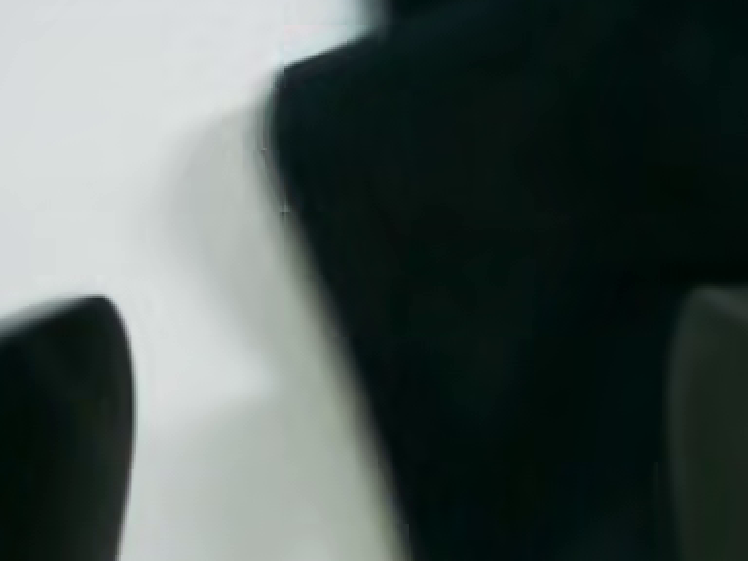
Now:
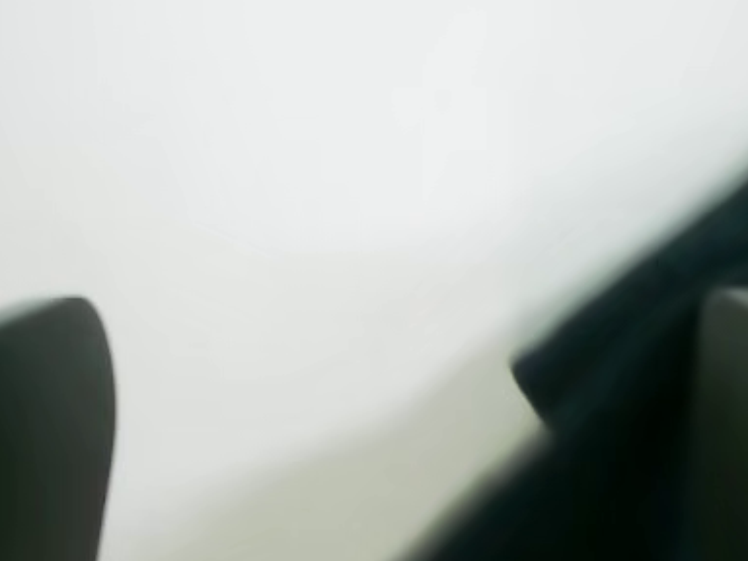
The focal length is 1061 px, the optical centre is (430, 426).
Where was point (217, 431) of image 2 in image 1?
[164, 53]
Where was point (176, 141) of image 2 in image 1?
out of view
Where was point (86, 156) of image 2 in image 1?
out of view
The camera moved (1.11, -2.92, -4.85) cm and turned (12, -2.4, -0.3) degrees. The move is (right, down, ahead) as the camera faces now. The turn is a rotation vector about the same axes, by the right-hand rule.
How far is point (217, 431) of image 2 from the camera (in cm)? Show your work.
In image 1: (164, 53)
Lens distortion: small
Without the rotation = (164, 53) rotated by (-12, 2.4, 0.3) degrees = (224, 290)
Shift in y = 290 - 431 = -141 px
Pixels from centre = 290 - 426 = -136 px
Depth = (focal length * move down - pixels from centre * move ahead) / shift = (1061 * (-2.92) - (-136) * (-4.85)) / (-141) = (-3098.12 - 659.6) / (-141) = -3757.72 / (-141) = 26.7 cm
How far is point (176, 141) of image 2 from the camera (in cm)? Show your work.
In image 1: out of view, so can't triangulate
Depth by eye ~ 26.3 cm
